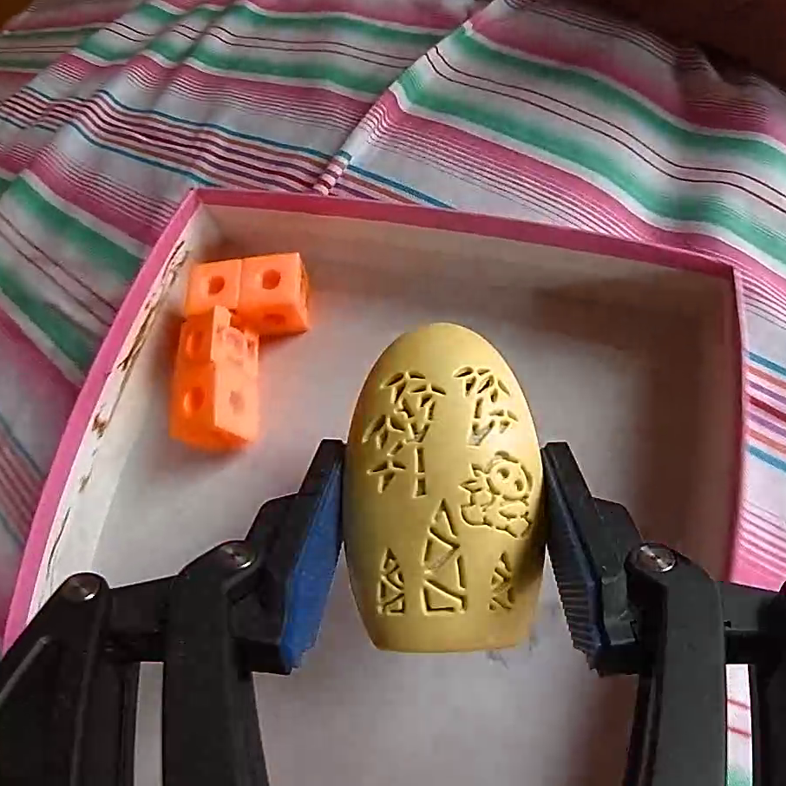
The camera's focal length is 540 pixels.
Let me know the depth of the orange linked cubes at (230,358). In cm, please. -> 15.3
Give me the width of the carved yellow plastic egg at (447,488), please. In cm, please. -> 4.0
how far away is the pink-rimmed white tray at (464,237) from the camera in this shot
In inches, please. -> 6.4
